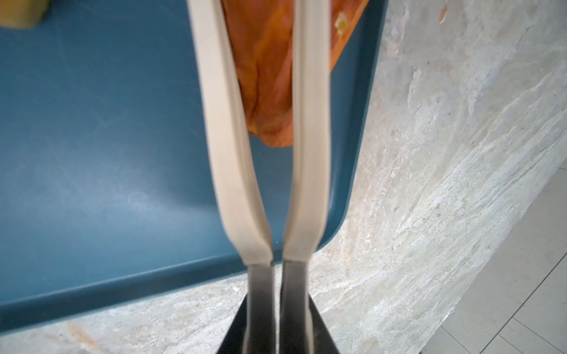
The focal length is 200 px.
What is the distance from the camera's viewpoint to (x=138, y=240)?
0.381 feet

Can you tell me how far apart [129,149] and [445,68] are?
0.218 m

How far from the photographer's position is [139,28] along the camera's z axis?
0.082 metres

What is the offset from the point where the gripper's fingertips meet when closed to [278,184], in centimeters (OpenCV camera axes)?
(0.5, -5.4, 4.0)

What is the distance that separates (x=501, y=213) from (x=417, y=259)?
5.85 inches

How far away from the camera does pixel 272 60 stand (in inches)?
2.86

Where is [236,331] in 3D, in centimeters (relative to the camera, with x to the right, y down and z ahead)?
(-1.2, 4.3, 6.5)

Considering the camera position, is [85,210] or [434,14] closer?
[85,210]

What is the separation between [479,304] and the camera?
34.8 cm

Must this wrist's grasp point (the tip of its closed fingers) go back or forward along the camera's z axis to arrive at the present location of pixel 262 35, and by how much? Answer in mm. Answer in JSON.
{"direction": "back", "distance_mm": 26}

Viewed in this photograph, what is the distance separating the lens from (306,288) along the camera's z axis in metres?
0.064

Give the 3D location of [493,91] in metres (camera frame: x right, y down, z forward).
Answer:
(0.195, -0.083, 0.176)

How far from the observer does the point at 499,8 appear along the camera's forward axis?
146 millimetres

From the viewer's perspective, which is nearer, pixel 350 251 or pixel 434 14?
pixel 434 14

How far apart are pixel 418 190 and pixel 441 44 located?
0.113 m

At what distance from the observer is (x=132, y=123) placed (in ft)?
0.308

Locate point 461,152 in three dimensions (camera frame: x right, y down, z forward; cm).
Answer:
(18.4, -3.5, 19.4)

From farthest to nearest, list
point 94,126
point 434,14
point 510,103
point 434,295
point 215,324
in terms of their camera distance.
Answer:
point 434,295
point 510,103
point 215,324
point 434,14
point 94,126

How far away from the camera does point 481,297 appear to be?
347mm

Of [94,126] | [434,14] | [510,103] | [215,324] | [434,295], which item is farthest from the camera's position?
[434,295]

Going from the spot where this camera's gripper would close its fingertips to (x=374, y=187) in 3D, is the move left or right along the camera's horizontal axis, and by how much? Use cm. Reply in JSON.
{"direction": "right", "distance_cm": 8.9}

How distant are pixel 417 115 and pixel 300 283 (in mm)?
166

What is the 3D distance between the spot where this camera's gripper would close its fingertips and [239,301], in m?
0.089

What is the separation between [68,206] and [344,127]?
0.160m

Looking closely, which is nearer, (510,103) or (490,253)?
(510,103)

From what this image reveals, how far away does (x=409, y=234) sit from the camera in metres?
0.218

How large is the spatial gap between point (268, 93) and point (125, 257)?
0.389 feet
